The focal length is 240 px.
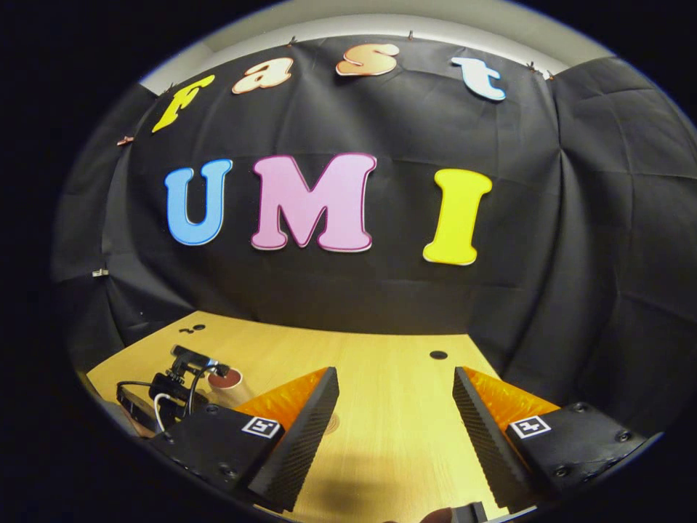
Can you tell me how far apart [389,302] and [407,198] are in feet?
1.168

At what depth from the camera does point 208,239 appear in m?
0.700

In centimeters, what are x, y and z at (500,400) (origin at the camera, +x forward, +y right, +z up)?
(7.6, 6.9, -7.7)

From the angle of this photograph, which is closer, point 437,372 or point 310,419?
point 310,419

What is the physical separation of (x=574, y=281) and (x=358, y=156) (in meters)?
0.794

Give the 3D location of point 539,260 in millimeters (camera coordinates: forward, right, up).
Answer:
(588, 629, 9)

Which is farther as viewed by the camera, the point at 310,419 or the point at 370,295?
the point at 370,295

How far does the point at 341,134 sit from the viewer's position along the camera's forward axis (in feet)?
1.898

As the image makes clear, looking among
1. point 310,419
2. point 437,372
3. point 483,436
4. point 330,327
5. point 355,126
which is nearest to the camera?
point 483,436

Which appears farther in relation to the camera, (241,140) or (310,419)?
(241,140)

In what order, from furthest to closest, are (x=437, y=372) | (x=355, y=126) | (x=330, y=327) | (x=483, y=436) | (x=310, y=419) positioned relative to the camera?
(x=330, y=327) → (x=355, y=126) → (x=437, y=372) → (x=310, y=419) → (x=483, y=436)

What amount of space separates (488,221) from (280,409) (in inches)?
27.61

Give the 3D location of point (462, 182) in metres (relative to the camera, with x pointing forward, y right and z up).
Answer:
(0.568, 0.311, 0.257)

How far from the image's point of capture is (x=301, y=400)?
98mm

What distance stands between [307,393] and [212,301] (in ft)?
2.849

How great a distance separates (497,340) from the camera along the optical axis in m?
0.686

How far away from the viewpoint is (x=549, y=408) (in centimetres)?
5.4

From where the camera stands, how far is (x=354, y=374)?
19.84 inches

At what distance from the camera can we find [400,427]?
1.018 ft

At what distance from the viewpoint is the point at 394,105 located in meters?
0.536

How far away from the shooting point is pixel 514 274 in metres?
0.617

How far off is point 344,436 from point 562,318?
2.438 ft

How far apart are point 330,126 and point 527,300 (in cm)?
91.0
